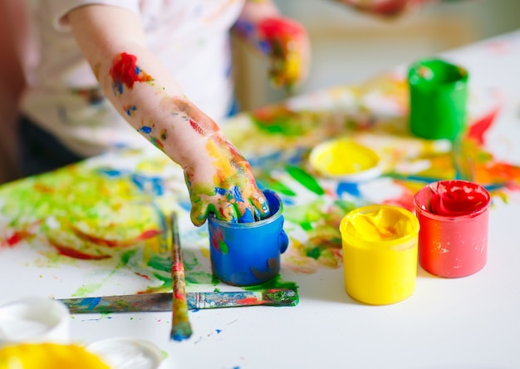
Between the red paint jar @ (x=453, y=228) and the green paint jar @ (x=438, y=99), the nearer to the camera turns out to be the red paint jar.
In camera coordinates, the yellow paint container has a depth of 71.3cm.
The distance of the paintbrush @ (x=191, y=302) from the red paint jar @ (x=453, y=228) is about 19.2cm.
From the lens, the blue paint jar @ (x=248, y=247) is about 74.6cm away.
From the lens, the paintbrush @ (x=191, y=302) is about 73.4cm away.
